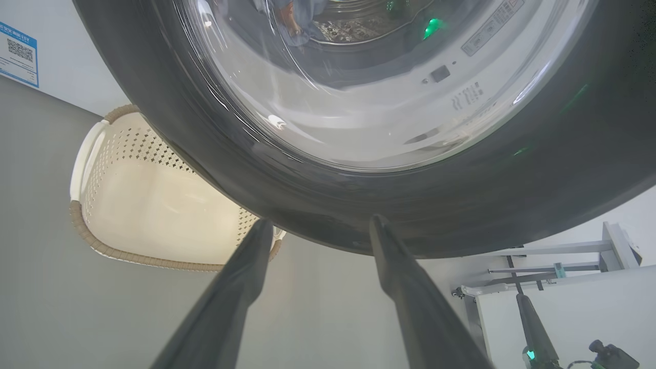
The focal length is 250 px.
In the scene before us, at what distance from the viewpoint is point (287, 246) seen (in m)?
0.613

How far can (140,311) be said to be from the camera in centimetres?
37.4

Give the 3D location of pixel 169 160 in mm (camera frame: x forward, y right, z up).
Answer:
(449, -286, 31)

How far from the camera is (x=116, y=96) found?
1.158 ft

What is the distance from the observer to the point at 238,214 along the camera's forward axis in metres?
0.560

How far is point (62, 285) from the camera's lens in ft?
1.064

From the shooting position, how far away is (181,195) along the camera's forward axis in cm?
49.2

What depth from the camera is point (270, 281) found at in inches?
21.50

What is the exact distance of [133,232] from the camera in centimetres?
41.4

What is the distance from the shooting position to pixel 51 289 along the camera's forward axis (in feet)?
1.031
